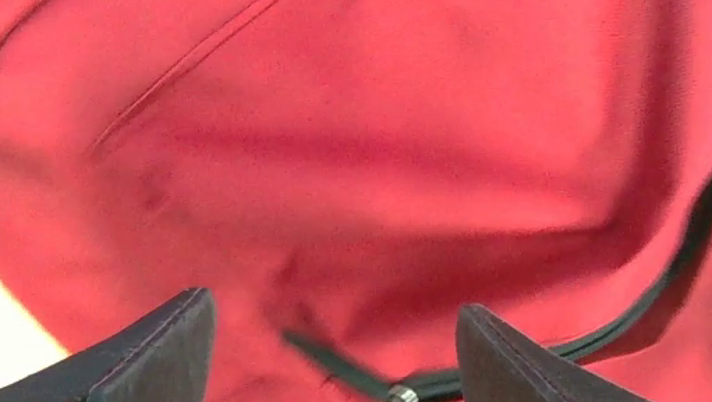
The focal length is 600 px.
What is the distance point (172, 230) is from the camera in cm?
21.6

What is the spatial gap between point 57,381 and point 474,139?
0.163 meters

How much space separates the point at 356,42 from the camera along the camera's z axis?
20.4cm

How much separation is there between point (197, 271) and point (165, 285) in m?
0.016

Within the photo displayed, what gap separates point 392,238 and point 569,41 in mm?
93

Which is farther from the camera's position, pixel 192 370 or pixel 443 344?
pixel 443 344

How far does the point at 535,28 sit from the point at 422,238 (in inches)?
3.25

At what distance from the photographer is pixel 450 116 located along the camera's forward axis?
21.3 centimetres

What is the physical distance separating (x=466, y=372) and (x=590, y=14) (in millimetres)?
141

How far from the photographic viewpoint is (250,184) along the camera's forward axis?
0.210 m

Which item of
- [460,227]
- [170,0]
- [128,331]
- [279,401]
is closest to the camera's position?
[128,331]

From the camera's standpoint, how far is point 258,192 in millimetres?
211

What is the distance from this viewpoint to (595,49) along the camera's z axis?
21.7 centimetres

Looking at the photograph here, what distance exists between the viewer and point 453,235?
0.222 meters

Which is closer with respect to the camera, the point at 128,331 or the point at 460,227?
the point at 128,331

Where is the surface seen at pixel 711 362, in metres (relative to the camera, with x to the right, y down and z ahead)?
(0.191, 0.087, 0.323)

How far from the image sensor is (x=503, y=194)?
22.2 centimetres

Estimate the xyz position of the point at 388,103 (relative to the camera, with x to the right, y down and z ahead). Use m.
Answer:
(0.011, -0.033, 0.209)

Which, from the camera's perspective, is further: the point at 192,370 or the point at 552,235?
the point at 552,235

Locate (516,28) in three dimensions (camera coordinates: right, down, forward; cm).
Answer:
(5.5, -5.9, 21.1)

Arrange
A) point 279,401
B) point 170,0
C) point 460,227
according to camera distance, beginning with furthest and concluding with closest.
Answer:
1. point 279,401
2. point 460,227
3. point 170,0

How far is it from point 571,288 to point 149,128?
6.31 inches

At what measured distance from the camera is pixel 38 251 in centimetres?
22.0
